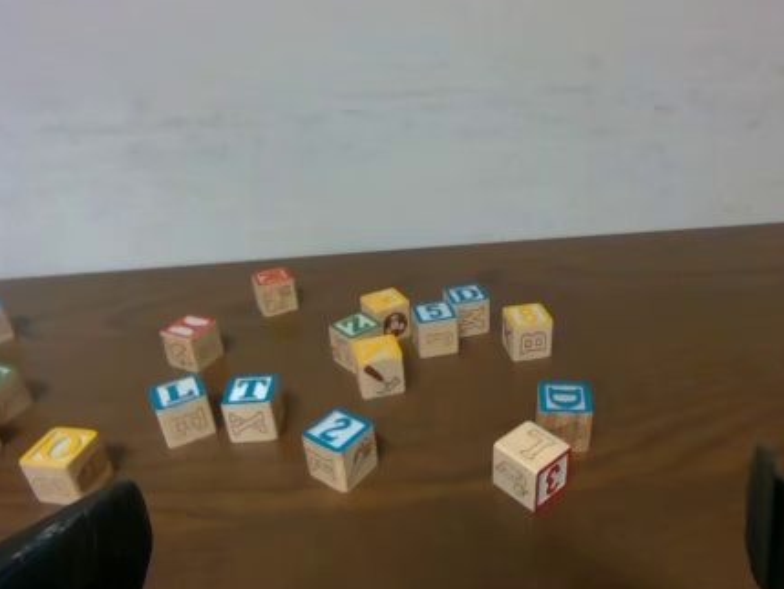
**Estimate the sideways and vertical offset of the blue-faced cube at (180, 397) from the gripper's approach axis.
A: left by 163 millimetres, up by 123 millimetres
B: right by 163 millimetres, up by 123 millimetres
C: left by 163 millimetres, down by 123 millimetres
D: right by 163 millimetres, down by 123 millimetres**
C

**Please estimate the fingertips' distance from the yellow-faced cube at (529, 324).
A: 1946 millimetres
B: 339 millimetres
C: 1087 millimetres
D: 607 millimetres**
B

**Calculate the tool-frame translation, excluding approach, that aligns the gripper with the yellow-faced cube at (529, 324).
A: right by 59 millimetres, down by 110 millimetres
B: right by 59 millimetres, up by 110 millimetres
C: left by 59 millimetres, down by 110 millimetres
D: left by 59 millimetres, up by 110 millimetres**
A

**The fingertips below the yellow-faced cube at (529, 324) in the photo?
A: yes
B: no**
A

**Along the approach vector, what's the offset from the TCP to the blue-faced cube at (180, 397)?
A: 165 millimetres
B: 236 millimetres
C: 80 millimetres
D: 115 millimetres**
B

